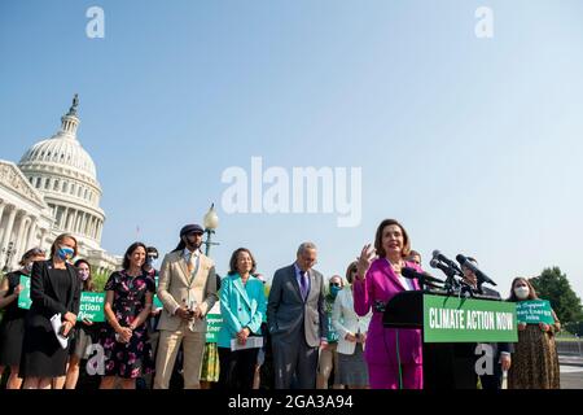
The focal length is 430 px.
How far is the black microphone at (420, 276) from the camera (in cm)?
322.0
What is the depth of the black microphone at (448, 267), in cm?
330.3
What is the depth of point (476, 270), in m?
3.69
